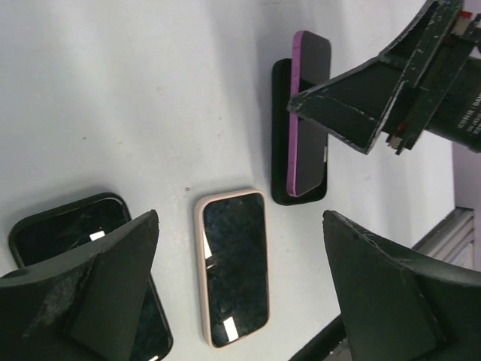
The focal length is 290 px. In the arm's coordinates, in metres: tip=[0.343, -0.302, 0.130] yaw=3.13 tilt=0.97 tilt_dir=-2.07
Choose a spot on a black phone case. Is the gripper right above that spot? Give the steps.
Black phone case: at (281, 71)
Going straight down, the gripper lands at: (162, 196)
Gap right in the picture ≈ 0.121 m
Gap up in the picture ≈ 0.119 m
Picture right, in the arm's axes = (cos(yaw), sin(yaw)) = (cos(3.13), sin(3.13)) = (-1.000, 0.012)
Picture up, in the arm's axes = (-sin(yaw), cos(yaw)) = (-0.012, -1.000)
Move = gap right × picture right + gap up × picture up = 0.121 × (-1.000, 0.012) + 0.119 × (-0.012, -1.000) = (-0.122, -0.118) m
New position = tip + move = (0.343, -0.302) + (-0.122, -0.118) = (0.221, -0.420) m
Distance to move = √((-0.122)² + (-0.118)²) = 0.170 m
Lined up (within 0.02 m)? 0.170 ≥ 0.02, so no
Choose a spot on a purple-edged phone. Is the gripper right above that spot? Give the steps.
Purple-edged phone: at (311, 49)
Going straight down, the gripper lands at: (162, 196)
Gap right in the picture ≈ 0.138 m
Gap up in the picture ≈ 0.137 m
Picture right, in the arm's axes = (cos(yaw), sin(yaw)) = (cos(3.13), sin(3.13)) = (-1.000, 0.012)
Picture up, in the arm's axes = (-sin(yaw), cos(yaw)) = (-0.012, -1.000)
Move = gap right × picture right + gap up × picture up = 0.138 × (-1.000, 0.012) + 0.137 × (-0.012, -1.000) = (-0.140, -0.135) m
New position = tip + move = (0.343, -0.302) + (-0.140, -0.135) = (0.203, -0.437) m
Distance to move = √((-0.140)² + (-0.135)²) = 0.194 m
Lined up (within 0.02 m)? 0.194 ≥ 0.02, so no
